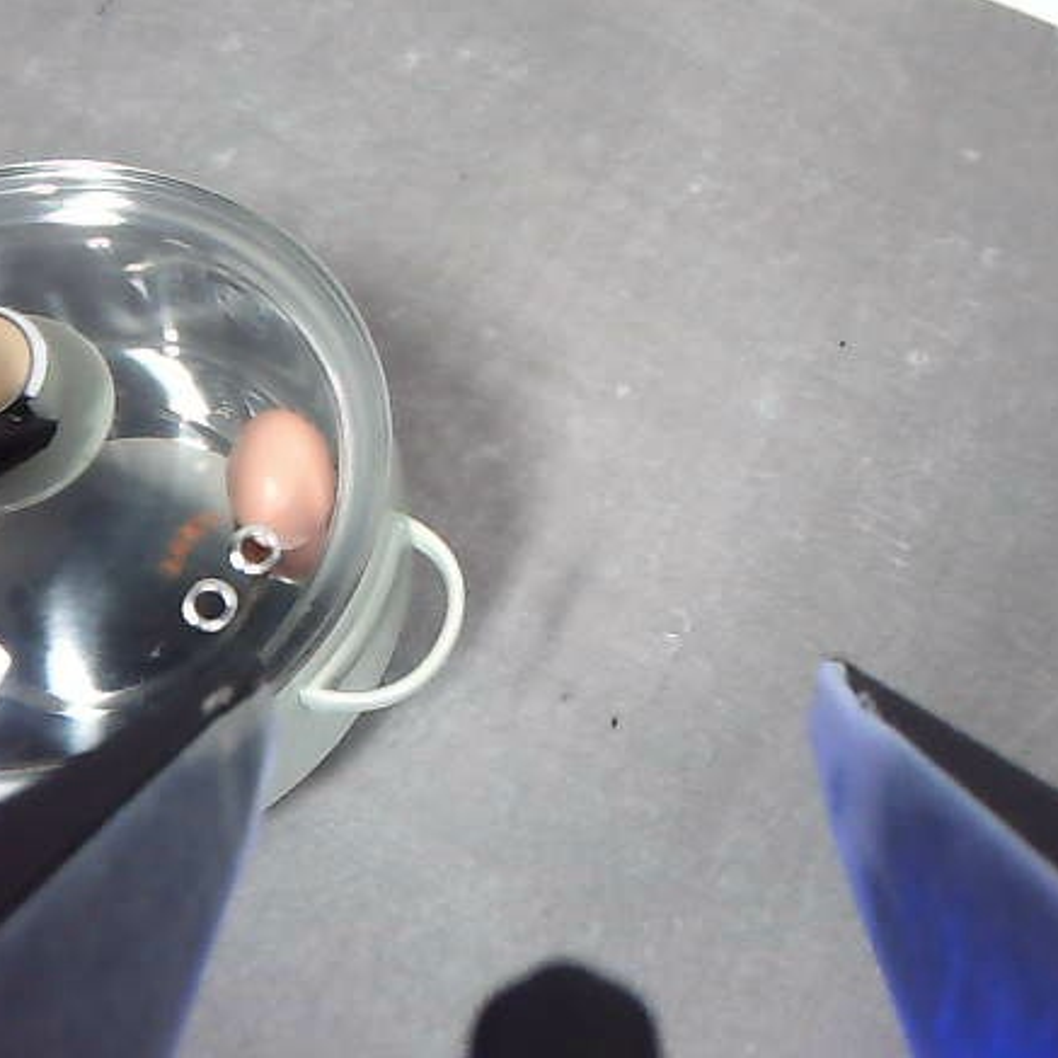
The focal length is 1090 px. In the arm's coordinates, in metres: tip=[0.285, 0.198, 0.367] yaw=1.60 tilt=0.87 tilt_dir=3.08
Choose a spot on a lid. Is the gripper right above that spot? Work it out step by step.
Lid: pixel (52, 604)
Where the gripper would land: (438, 945)
Error right in the image ≈ -0.165 m
Error up in the image ≈ 0.123 m
Image right, in the arm's axes = (cos(yaw), sin(yaw)) = (cos(1.60), sin(1.60)) = (-0.029, 1.000)
Image up, in the arm's axes = (-sin(yaw), cos(yaw)) = (-1.000, -0.029)
Move = error right · image right + error up · image up = -0.165 · (-0.029, 1.000) + 0.123 · (-1.000, -0.029) = (-0.118, -0.169) m
Goal = tip + move = (0.285, 0.198) + (-0.118, -0.169) = (0.167, 0.029) m
Distance to move = √((-0.118)² + (-0.169)²) = 0.206 m
Lined up (within 0.02 m)? 0.206 ≥ 0.02, so no
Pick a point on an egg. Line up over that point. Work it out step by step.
Egg: pixel (282, 463)
Where the gripper would land: (438, 945)
Error right in the image ≈ -0.074 m
Error up in the image ≈ 0.166 m
Image right, in the arm's axes = (cos(yaw), sin(yaw)) = (cos(1.60), sin(1.60)) = (-0.029, 1.000)
Image up, in the arm's axes = (-sin(yaw), cos(yaw)) = (-1.000, -0.029)
Move = error right · image right + error up · image up = -0.074 · (-0.029, 1.000) + 0.166 · (-1.000, -0.029) = (-0.164, -0.079) m
Goal = tip + move = (0.285, 0.198) + (-0.164, -0.079) = (0.121, 0.119) m
Distance to move = √((-0.164)² + (-0.079)²) = 0.182 m
Lined up before the move (within 0.02 m)? 0.182 ≥ 0.02, so no
